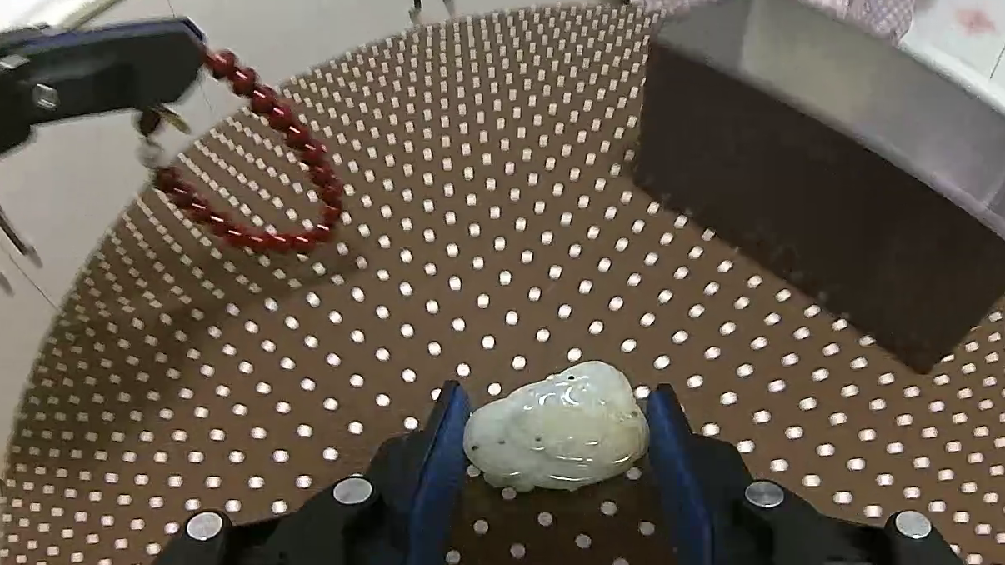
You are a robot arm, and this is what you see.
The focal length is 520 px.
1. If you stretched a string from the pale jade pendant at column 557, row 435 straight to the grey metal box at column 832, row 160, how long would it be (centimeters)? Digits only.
10.8
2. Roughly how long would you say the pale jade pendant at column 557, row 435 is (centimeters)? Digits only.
4.2
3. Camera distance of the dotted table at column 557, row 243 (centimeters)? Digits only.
18.6
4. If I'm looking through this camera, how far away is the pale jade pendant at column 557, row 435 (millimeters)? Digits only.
114
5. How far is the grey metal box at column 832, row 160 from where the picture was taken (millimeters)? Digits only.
133
